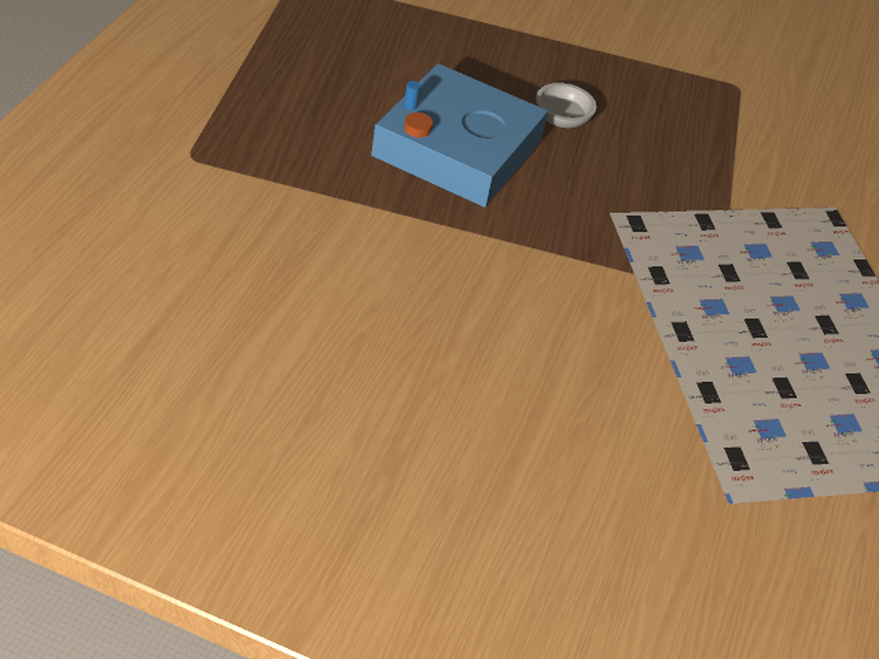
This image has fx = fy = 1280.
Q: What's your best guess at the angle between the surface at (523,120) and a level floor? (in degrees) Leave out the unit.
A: 0
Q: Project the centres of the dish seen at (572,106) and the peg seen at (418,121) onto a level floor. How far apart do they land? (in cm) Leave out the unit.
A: 16.2
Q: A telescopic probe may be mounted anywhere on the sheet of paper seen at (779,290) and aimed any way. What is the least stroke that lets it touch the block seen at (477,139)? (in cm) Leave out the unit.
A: 8.9
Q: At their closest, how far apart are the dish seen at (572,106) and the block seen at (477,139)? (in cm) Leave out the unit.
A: 2.1
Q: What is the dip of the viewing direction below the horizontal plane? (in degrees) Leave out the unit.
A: 46
